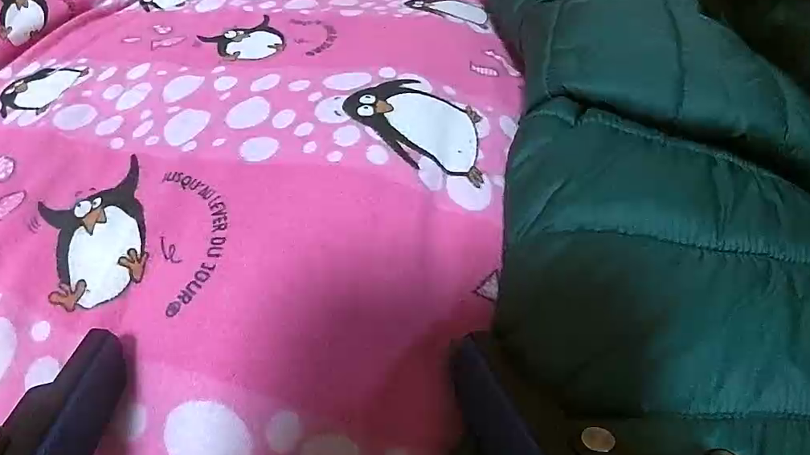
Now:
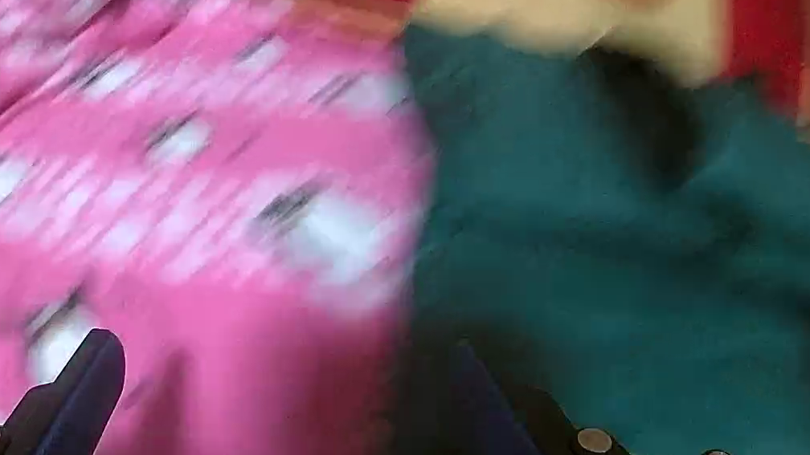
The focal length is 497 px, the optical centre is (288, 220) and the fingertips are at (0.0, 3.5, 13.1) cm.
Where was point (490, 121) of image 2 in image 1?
[588, 28]
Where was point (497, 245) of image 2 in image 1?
[614, 150]
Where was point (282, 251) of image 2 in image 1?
[365, 142]
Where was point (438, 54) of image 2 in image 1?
out of view
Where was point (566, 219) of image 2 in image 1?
[693, 118]
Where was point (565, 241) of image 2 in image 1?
[690, 146]
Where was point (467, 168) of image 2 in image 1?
[572, 68]
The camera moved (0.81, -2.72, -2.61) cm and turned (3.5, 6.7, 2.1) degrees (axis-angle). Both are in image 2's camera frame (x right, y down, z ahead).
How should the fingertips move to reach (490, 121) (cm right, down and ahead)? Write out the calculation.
Match in image 1: (588, 28)
Lens distortion: too large to triangulate
Estimated depth ≈ 21.0 cm
Right of the camera ≈ 9.2 cm
Down from the camera ≈ -4.5 cm
Offset = (right, down, depth) − fingertips = (9.2, -4.5, 21.0) − (0.0, 3.5, 13.1) = (9.2, -8.0, 7.9) cm
Between the fingers? no
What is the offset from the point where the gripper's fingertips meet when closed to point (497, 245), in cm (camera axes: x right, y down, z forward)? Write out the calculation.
Match in image 1: (614, 150)
Lens distortion: too large to triangulate
Estimated depth ≈ 16.5 cm
Right of the camera ≈ 7.4 cm
Down from the camera ≈ 0.9 cm
Offset = (right, down, depth) − fingertips = (7.4, 0.9, 16.5) − (0.0, 3.5, 13.1) = (7.4, -2.6, 3.4) cm
Between the fingers? no
